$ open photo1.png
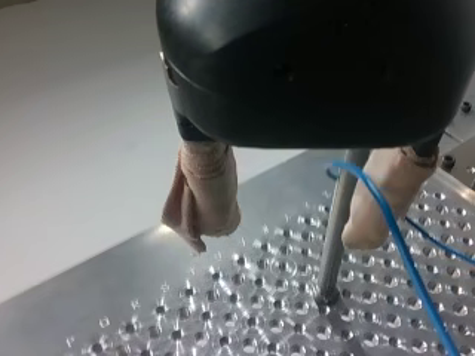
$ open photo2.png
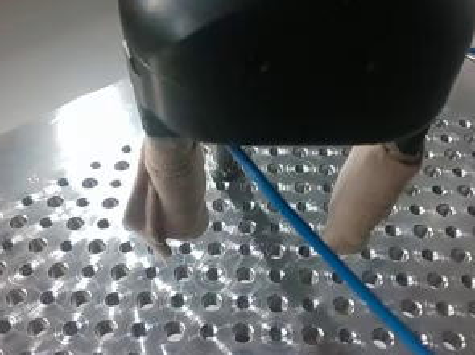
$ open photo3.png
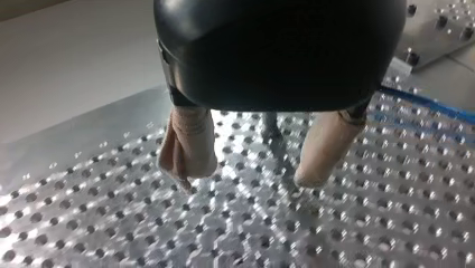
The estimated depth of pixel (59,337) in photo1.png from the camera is 26.2 centimetres.
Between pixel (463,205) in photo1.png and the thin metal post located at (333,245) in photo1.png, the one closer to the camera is the thin metal post located at (333,245) in photo1.png.
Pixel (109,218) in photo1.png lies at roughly 117.2 centimetres from the camera.
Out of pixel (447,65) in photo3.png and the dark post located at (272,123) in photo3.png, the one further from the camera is pixel (447,65) in photo3.png.
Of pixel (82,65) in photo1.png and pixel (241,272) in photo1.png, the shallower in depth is pixel (241,272) in photo1.png.
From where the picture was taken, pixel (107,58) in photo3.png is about 154.7 centimetres away.
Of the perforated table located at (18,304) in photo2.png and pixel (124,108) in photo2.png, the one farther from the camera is pixel (124,108) in photo2.png.
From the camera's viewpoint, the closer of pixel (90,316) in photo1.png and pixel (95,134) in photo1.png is pixel (90,316) in photo1.png.
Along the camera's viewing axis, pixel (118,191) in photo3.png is 24.1 centimetres out.
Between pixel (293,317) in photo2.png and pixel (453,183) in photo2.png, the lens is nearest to pixel (293,317) in photo2.png.
